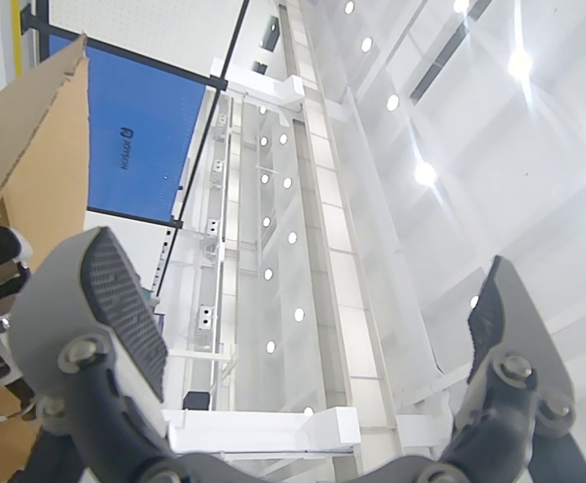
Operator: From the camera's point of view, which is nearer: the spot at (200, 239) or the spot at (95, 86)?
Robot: spot at (95, 86)
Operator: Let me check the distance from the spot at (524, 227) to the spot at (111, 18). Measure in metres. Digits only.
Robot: 4.33
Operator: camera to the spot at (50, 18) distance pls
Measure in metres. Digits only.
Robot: 2.12
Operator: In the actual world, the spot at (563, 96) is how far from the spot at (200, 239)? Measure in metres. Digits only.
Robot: 6.43
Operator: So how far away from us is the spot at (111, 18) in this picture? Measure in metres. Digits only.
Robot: 2.13
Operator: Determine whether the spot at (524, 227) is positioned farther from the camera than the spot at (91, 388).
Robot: Yep.
